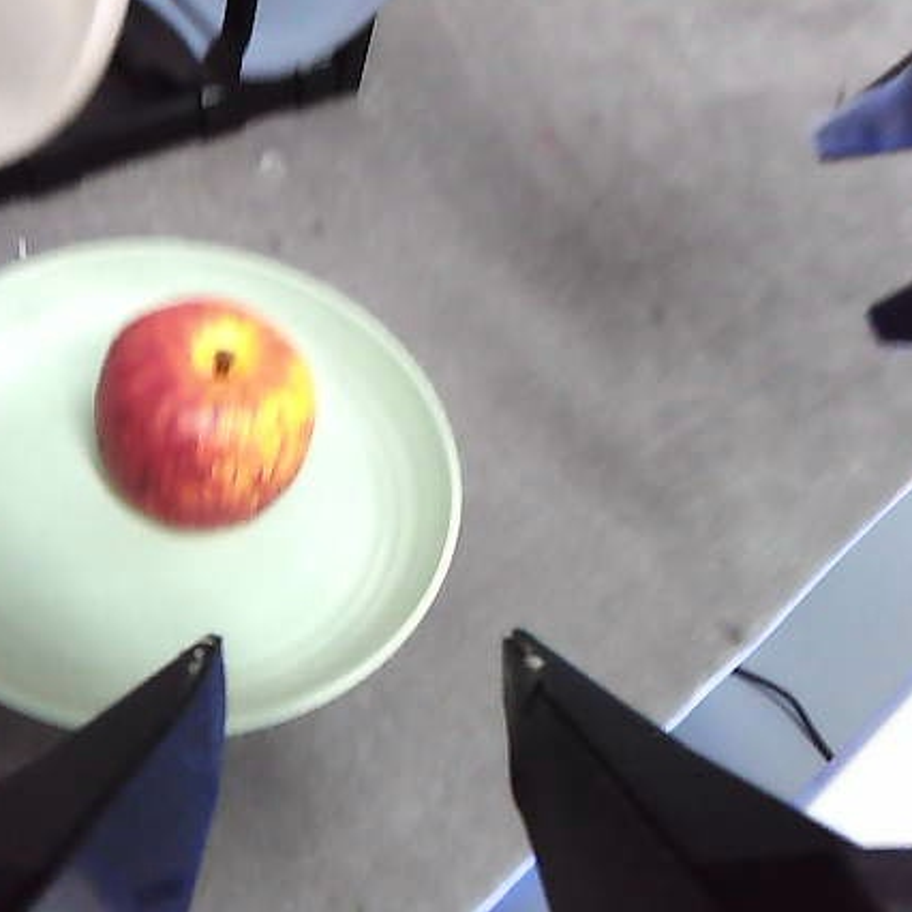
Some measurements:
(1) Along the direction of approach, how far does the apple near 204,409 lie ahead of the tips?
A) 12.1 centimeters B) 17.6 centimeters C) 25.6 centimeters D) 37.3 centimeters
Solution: B)
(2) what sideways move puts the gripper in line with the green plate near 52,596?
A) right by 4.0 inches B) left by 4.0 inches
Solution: B)
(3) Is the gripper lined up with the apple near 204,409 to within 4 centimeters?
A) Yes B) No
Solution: B)
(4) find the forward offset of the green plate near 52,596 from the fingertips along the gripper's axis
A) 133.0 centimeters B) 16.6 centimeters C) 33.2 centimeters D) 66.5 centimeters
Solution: B)
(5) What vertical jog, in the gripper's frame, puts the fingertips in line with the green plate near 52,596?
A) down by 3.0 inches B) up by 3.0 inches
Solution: A)
